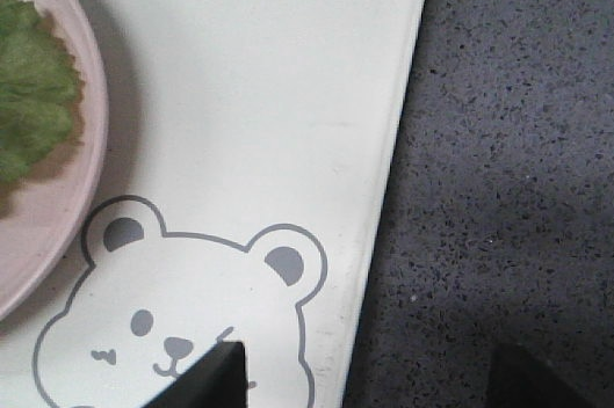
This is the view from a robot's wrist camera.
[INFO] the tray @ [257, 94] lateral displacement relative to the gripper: Left 1.9 in.
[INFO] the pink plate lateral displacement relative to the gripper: Left 4.7 in.
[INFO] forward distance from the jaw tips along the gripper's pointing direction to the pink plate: 4.3 in.
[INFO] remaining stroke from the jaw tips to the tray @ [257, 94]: 6.1 in.
